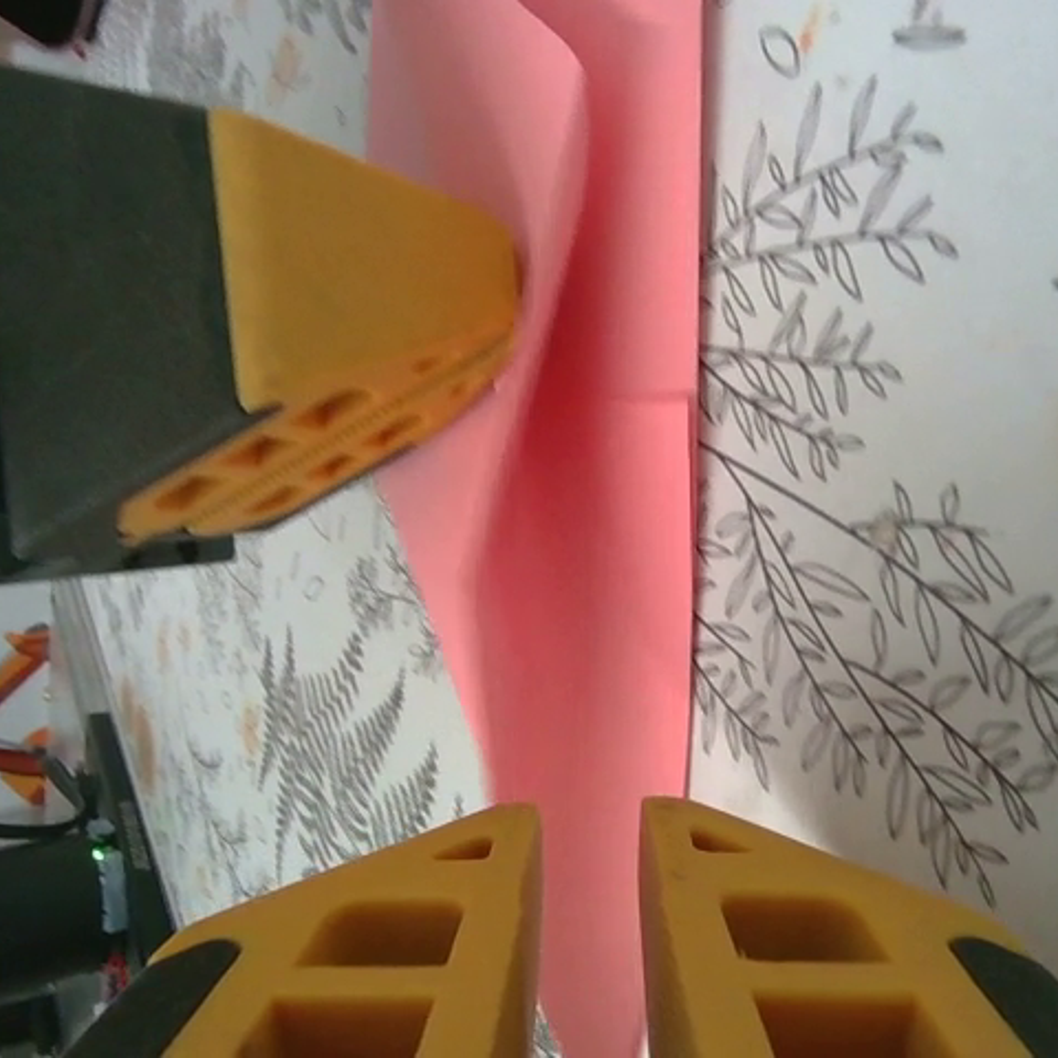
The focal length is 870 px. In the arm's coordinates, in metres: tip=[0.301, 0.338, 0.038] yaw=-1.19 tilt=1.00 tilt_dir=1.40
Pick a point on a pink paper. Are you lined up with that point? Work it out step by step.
Pink paper: at (552, 111)
Where the gripper would land, going straight down: (737, 803)
Error right in the picture ≈ -0.023 m
Error up in the picture ≈ 0.091 m
Picture right, in the arm's axes = (cos(yaw), sin(yaw)) = (cos(-1.19), sin(-1.19)) = (0.372, -0.928)
Picture up, in the arm's axes = (-sin(yaw), cos(yaw)) = (0.928, 0.372)
Move = error right × picture right + error up × picture up = -0.023 × (0.372, -0.928) + 0.091 × (0.928, 0.372) = (0.076, 0.055) m
Target = tip + move = (0.301, 0.338) + (0.076, 0.055) = (0.377, 0.393) m
Length of the move = √(0.076² + 0.055²) = 0.094 m
Lined up (within 0.02 m)? 0.094 ≥ 0.02, so no
